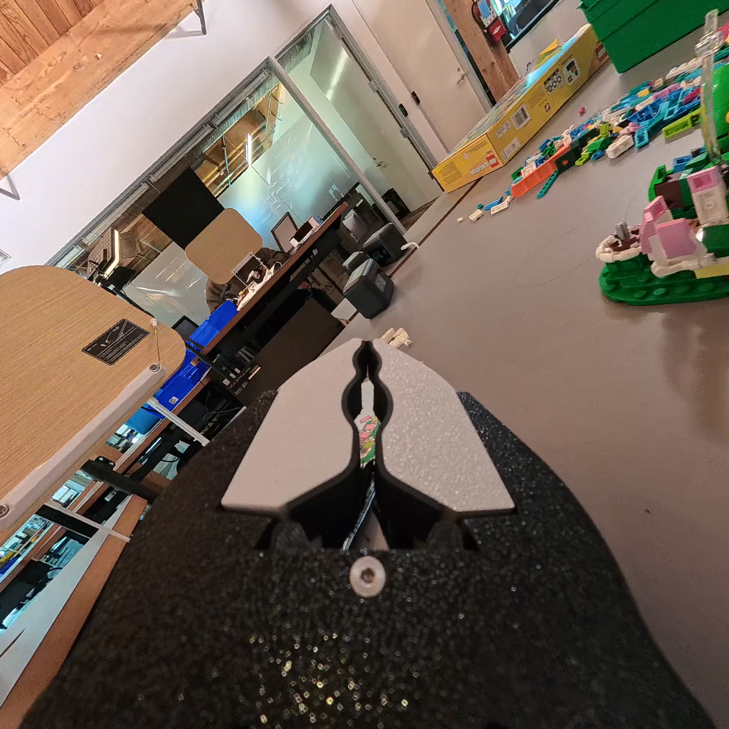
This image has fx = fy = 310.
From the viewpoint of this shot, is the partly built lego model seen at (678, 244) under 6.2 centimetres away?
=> no
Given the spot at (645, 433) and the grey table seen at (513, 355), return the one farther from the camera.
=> the grey table seen at (513, 355)
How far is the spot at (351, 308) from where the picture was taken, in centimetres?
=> 59.7 centimetres
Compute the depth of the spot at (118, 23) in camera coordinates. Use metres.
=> 2.789 metres
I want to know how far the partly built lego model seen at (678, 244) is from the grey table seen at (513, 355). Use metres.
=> 0.092 metres
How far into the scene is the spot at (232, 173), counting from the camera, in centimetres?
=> 362.8 centimetres
